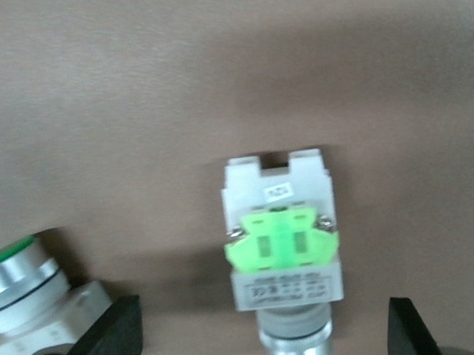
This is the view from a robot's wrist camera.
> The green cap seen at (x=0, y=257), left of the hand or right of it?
left
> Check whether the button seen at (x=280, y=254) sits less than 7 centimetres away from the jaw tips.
Yep.
